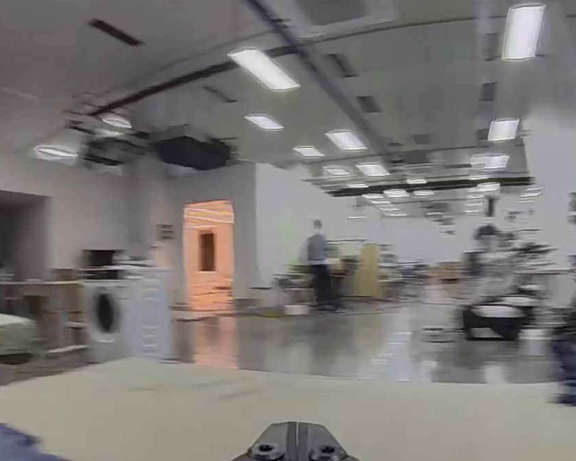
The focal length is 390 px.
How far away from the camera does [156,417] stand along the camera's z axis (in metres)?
0.80

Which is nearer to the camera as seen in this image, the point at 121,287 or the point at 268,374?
the point at 268,374

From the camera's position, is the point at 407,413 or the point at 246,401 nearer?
the point at 407,413

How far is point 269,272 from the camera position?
7247 mm

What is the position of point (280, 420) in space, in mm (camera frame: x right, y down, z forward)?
(-19, 412, 785)

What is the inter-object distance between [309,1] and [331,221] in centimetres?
498.5

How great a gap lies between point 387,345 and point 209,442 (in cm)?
367.9

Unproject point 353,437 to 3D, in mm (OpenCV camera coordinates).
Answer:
(125, 395, 676)

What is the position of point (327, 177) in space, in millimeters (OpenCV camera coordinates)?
(815, -1104, 8061)

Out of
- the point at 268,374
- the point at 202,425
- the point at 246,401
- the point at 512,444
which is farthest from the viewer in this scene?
the point at 268,374

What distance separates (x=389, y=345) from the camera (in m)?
4.03

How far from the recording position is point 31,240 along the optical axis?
6.49 meters

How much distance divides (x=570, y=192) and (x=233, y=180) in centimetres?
616.2

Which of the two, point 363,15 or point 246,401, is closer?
point 246,401

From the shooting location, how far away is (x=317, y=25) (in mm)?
3721

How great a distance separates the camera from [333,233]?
7.80 m

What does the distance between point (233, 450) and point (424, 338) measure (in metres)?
3.99

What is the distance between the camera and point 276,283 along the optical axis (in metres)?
7.25

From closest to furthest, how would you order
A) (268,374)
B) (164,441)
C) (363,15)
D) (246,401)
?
1. (164,441)
2. (246,401)
3. (268,374)
4. (363,15)

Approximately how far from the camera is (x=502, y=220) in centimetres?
411.5

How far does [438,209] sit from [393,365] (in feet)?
16.15

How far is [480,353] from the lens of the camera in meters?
3.22

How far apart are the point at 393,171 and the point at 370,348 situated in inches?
192.86
